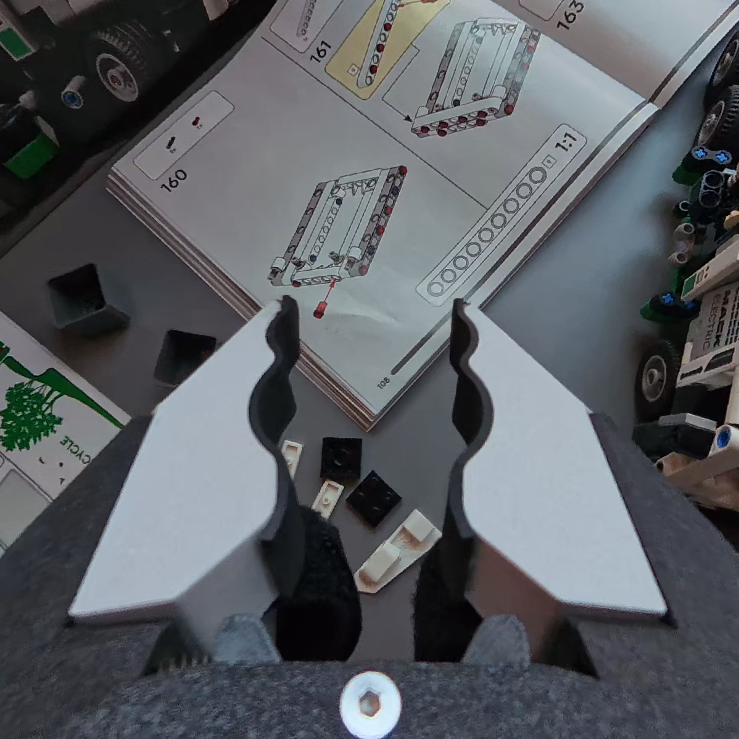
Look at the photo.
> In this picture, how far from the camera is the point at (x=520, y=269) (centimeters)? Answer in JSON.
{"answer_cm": 21.6}
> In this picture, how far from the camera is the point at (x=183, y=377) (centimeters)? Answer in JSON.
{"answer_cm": 20.5}
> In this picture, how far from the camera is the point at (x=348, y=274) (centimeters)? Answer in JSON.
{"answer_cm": 21.6}
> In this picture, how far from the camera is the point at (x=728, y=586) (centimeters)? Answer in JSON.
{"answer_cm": 6.5}
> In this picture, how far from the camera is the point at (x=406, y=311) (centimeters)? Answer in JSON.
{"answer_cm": 20.9}
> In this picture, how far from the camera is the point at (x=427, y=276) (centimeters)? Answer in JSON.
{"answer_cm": 21.2}
